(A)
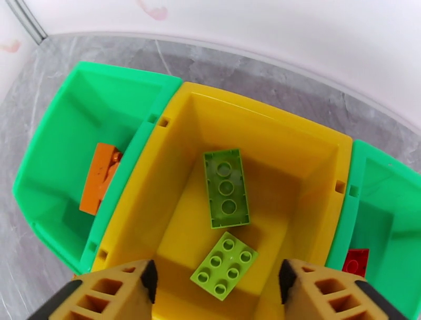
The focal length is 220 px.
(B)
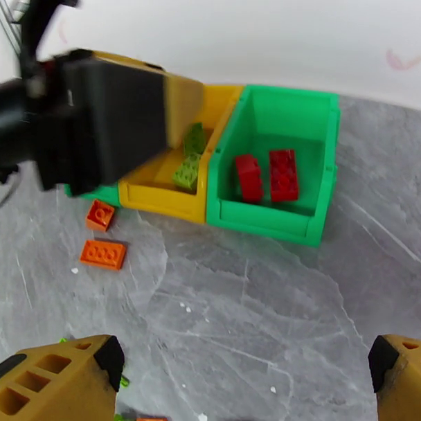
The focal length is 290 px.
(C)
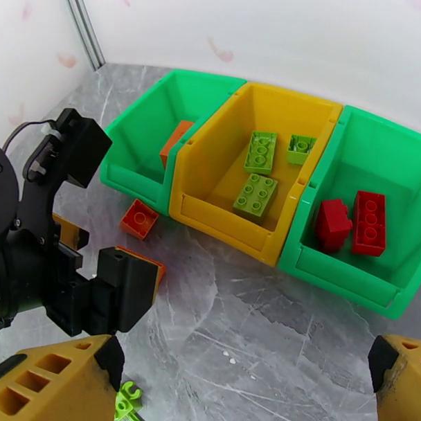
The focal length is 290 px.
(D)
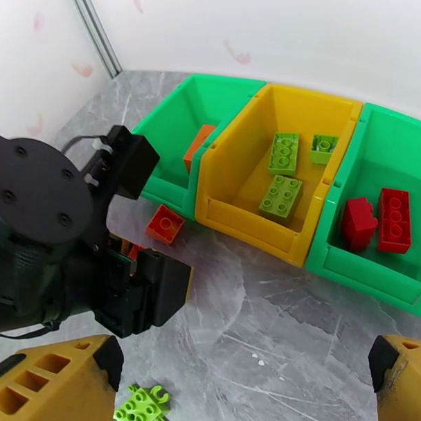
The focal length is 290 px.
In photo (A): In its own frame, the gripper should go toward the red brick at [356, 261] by 11.6 cm right and 5.5 cm down.
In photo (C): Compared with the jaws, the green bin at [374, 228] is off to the right.
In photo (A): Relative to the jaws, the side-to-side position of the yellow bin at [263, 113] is 2.7 cm right.
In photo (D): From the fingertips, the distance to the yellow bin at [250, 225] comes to 17.9 cm.
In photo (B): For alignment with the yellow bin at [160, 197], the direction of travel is left.
